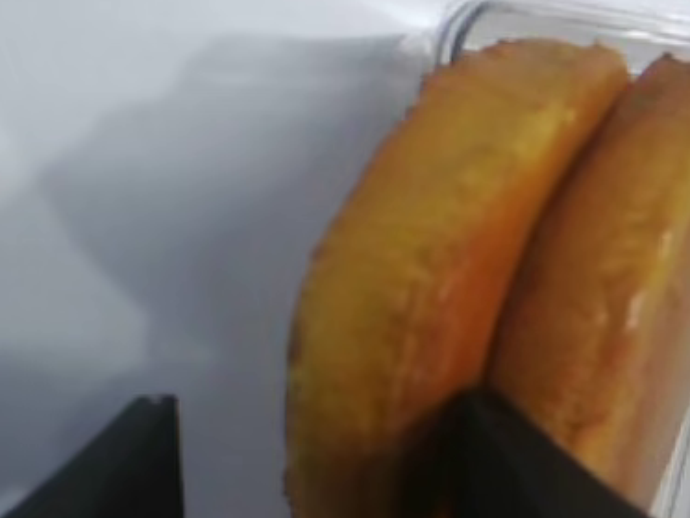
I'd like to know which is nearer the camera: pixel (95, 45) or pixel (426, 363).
pixel (426, 363)
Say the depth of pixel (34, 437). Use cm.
19.0 centimetres
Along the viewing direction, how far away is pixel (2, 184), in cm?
17.8 centimetres
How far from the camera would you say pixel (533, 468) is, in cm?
9.6 centimetres
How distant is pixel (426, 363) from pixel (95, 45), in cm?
10.5 centimetres
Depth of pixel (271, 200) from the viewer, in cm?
19.1 centimetres
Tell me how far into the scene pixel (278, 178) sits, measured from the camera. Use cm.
19.1 centimetres
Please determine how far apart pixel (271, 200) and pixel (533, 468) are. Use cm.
10.7 centimetres
